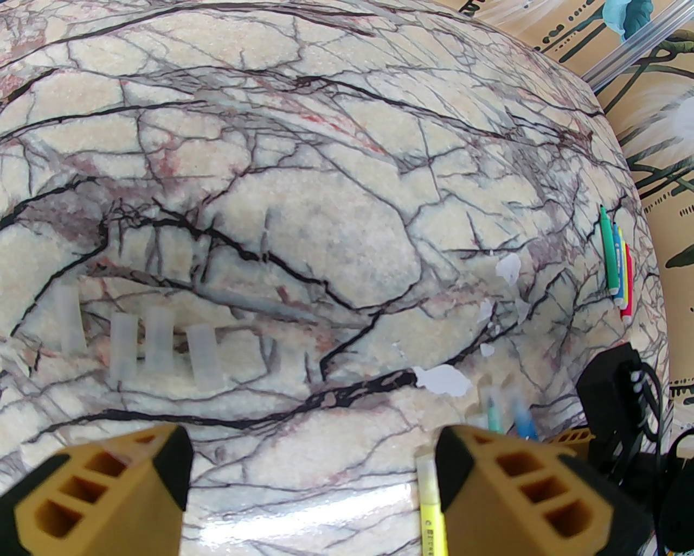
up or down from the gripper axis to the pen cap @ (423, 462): down
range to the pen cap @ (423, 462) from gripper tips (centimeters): 15.7
